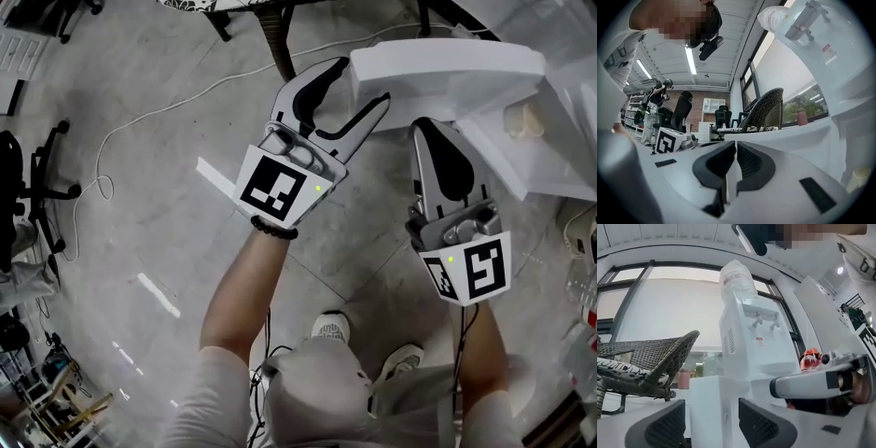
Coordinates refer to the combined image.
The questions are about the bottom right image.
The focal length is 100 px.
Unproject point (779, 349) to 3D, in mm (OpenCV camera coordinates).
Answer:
(212, 60, 492)

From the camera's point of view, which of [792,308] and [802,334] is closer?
[802,334]

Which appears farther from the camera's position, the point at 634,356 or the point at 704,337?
the point at 704,337

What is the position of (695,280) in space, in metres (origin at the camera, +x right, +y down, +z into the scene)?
(-0.620, -0.921, 1.499)

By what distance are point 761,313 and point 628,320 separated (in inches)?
54.11

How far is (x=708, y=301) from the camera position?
136.0 cm

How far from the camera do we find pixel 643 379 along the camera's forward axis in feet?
0.351

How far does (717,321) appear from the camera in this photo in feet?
4.079

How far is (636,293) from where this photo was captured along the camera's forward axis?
0.988m

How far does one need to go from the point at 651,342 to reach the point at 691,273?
1.680 m

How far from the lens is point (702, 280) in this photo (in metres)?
1.554

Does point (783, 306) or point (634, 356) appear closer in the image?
point (634, 356)

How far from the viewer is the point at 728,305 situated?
1.878 feet

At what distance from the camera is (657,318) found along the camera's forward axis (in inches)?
37.45

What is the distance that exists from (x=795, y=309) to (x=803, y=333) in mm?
469

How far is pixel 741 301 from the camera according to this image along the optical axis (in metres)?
0.500

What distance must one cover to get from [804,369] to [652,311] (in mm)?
2033
